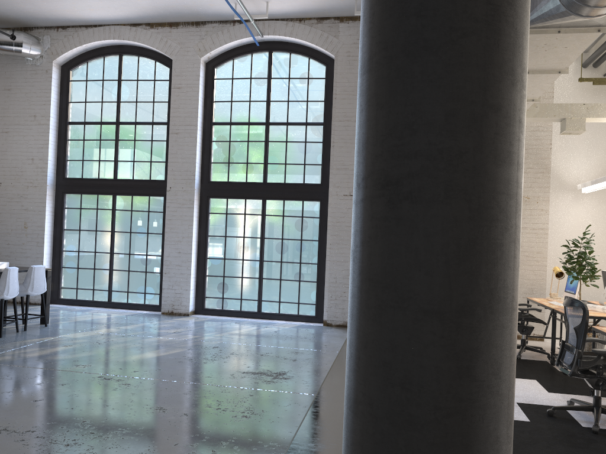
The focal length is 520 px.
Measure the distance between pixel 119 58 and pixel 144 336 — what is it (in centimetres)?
573

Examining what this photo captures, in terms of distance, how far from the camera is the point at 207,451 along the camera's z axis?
363 centimetres

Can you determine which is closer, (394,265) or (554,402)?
(394,265)

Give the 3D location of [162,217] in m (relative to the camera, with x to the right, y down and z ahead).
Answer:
(-2.70, -0.33, 10.06)

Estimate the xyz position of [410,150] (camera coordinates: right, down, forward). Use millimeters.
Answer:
(303, -239, 1479)

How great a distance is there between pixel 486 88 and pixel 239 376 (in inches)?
186

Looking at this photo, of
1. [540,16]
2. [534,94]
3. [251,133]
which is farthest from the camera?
[251,133]

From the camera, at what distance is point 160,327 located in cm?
829

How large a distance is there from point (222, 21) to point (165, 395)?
717cm

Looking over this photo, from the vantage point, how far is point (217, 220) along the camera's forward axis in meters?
9.87

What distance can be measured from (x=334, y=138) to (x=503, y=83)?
7.80 m

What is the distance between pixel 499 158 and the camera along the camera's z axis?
1.47 metres

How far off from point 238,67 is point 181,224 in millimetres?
3130

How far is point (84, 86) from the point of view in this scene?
10402 millimetres

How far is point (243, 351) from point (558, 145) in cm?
599

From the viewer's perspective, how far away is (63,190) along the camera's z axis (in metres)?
10.4

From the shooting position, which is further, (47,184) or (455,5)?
(47,184)

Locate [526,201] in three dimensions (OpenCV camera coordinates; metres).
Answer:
(3.67, -0.54, 8.59)

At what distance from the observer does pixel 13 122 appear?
10308 mm

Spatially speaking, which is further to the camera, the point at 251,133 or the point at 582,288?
the point at 251,133

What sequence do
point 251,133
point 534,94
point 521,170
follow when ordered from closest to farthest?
1. point 521,170
2. point 534,94
3. point 251,133

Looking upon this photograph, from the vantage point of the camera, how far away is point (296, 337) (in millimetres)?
7942

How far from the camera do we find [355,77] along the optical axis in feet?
29.9
